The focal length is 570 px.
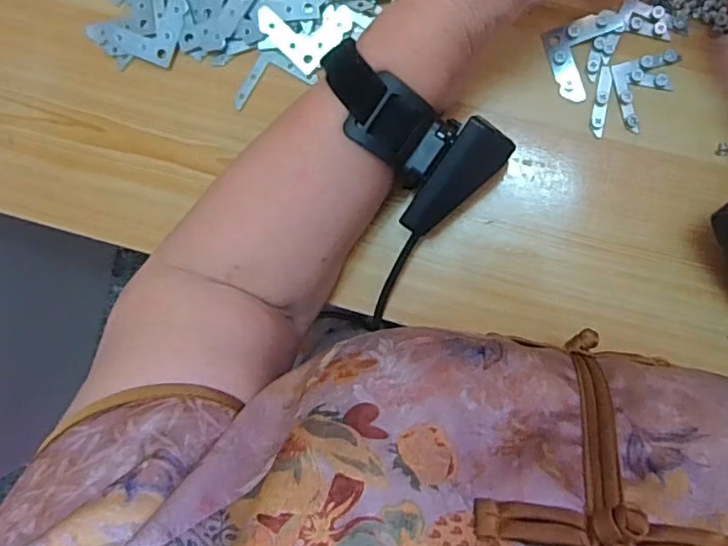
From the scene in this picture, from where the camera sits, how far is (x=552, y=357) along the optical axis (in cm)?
23.6

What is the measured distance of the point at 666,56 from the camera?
305mm

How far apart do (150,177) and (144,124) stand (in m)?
0.033

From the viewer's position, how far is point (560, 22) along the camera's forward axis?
32.0cm

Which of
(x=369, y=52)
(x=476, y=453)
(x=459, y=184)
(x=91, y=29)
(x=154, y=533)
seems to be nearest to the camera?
(x=154, y=533)

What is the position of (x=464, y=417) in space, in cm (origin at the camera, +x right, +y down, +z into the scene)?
(3.8, 5.2, 20.6)

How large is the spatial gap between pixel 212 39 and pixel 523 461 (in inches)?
11.96

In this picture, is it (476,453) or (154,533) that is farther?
(476,453)

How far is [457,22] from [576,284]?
0.163 meters

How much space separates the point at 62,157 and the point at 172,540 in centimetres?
30.0

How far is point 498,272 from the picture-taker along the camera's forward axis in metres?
0.332

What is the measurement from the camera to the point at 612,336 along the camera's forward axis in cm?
31.4

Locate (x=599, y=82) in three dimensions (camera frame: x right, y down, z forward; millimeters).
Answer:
(140, -112, 313)

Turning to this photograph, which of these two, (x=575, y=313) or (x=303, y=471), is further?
(x=575, y=313)

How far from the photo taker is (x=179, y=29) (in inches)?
14.35

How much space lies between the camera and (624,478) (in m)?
0.192

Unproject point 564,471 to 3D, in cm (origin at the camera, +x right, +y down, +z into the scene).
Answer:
(7.0, 6.8, 19.3)

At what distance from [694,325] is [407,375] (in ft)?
0.646

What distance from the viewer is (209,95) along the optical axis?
1.204 feet

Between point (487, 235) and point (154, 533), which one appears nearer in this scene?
point (154, 533)

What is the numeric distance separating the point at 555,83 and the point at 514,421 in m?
0.210

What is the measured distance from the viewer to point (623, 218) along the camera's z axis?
0.313 metres

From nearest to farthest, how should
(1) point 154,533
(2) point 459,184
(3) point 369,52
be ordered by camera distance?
1. (1) point 154,533
2. (3) point 369,52
3. (2) point 459,184
